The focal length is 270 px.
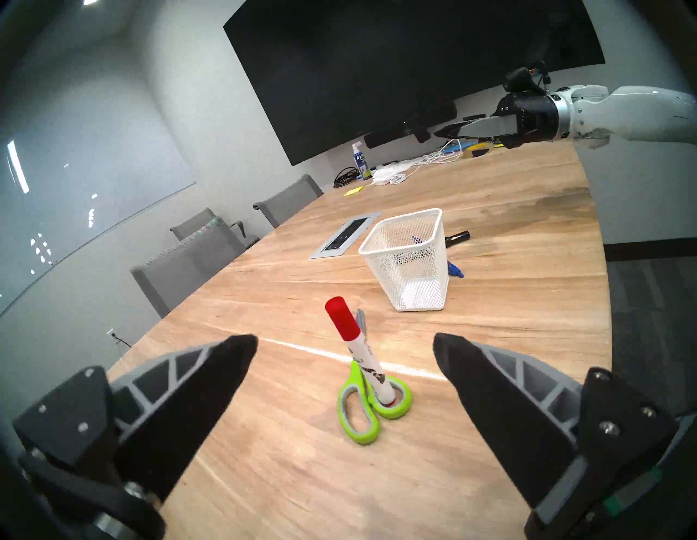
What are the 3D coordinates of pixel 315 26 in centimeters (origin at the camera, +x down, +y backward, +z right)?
(-113.7, -107.7, -14.5)

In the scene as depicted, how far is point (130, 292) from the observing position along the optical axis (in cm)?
204.7

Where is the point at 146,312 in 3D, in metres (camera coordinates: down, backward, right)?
(0.390, -2.145, -1.770)

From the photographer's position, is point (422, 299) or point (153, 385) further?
point (422, 299)

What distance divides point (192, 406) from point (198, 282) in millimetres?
1182

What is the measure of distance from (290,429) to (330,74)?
1.456 m

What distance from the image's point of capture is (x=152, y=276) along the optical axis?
998 mm

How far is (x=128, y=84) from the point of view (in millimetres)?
1954

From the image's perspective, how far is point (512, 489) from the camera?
15.4cm

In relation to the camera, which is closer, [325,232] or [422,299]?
[422,299]

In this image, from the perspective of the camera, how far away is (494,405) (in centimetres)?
7.1

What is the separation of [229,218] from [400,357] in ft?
8.916

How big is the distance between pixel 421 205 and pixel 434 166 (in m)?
0.408

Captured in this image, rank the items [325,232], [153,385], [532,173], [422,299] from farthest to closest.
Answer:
[325,232] > [532,173] > [422,299] > [153,385]

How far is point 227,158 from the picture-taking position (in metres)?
2.103

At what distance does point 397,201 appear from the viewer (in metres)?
0.817

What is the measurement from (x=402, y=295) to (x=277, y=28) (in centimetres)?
155.7

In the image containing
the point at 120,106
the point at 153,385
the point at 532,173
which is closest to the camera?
the point at 153,385

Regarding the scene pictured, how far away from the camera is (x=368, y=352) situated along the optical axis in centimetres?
22.7

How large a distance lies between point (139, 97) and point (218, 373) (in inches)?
126.69

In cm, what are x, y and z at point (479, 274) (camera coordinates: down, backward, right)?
(0.9, -37.4, 19.2)

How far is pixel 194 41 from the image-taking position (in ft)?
5.079

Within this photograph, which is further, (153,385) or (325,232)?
(325,232)
